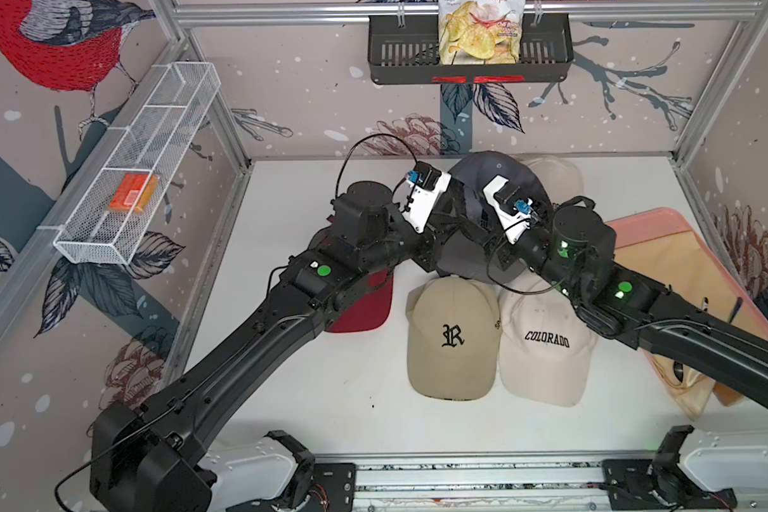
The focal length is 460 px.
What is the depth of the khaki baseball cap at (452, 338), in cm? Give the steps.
Edges: (406, 338), (499, 338)
Physical span ~ 17.8 cm
Span in the image = 499 - 406 = 93 px
Depth = focal length * physical span / span in the image = 460 * 17.8 / 93 = 88.0 cm
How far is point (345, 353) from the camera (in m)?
0.901
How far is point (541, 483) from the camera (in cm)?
76.4
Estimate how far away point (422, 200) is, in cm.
62.7
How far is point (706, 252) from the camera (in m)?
1.032
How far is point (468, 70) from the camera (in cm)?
91.0
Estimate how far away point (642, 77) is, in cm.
112.7
